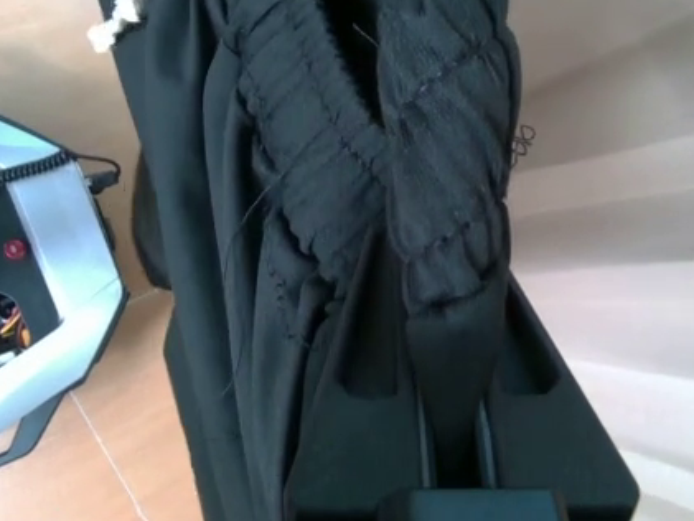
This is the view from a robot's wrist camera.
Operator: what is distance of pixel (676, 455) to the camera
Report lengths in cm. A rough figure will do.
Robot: Roughly 68 centimeters from the viewpoint.
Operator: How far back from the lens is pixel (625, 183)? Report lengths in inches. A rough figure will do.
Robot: Pixel (625, 183) sits about 25 inches away.
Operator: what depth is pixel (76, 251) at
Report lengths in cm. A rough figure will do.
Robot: About 85 centimeters from the camera.
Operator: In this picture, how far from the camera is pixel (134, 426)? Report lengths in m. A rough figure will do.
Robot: Estimated at 1.16 meters.
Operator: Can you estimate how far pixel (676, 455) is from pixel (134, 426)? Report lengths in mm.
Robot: 1018 millimeters
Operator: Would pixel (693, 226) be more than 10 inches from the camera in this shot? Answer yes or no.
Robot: yes
